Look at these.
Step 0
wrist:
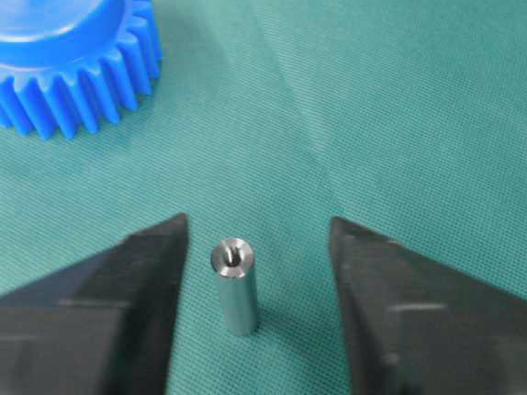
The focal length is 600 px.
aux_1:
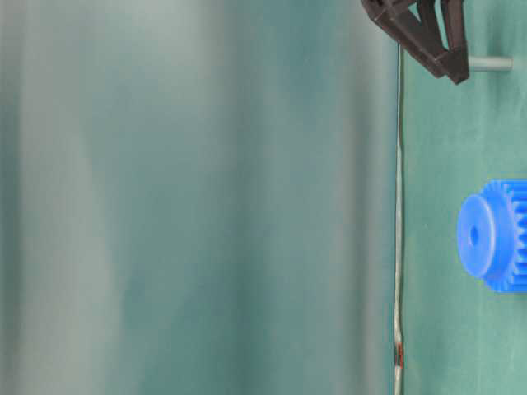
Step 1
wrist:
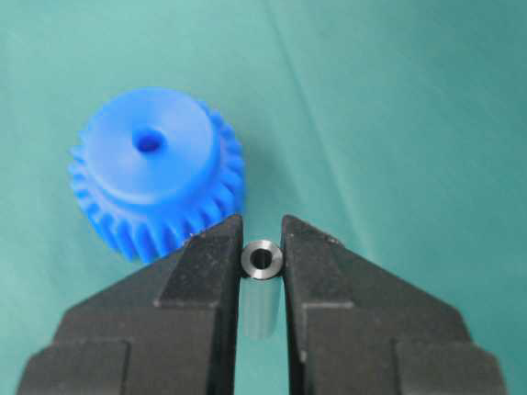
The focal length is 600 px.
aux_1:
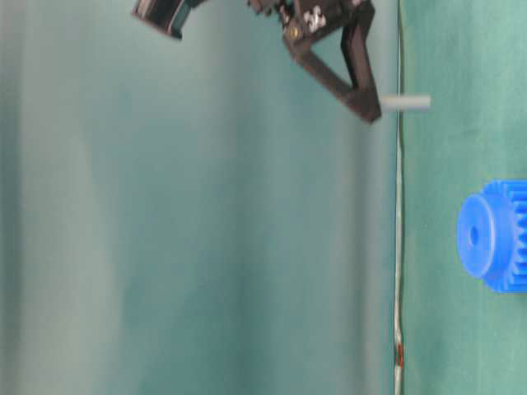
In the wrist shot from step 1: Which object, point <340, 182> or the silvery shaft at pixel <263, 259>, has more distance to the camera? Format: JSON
{"estimate": "point <340, 182>"}

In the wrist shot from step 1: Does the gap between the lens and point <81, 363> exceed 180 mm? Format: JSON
{"estimate": false}

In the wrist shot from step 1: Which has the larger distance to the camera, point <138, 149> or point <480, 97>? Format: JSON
{"estimate": "point <480, 97>"}

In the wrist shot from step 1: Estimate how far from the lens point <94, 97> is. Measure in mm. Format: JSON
{"estimate_mm": 331}

